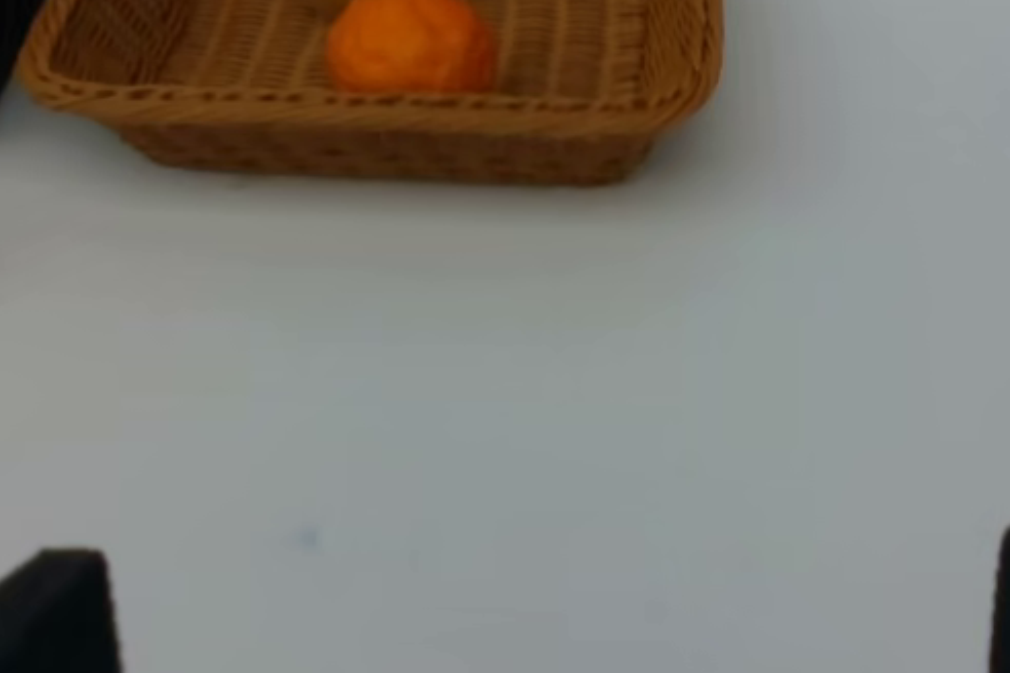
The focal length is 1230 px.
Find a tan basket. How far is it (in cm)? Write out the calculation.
Position in the image: (372, 152)
Opposite edges: (40, 14), (723, 19)
Size in the image = √((723 − 40)² + (19 − 14)²) = 683 px
True size ≈ 29.3 cm
Distance from the camera = focal length × true size ÷ size in the image = 1230 × 29.3 ÷ 683 = 52.8 cm
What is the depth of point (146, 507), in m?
0.457
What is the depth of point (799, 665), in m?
0.404
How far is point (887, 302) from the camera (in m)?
0.499
